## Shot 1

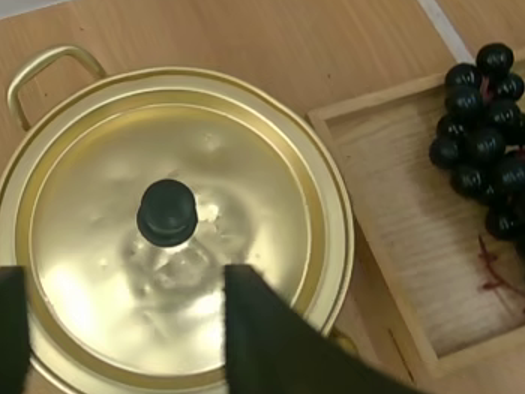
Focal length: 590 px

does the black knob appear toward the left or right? left
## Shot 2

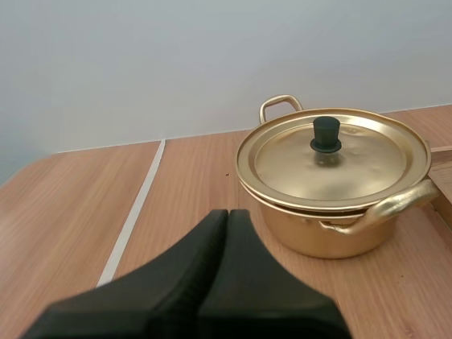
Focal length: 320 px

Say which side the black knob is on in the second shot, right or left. right
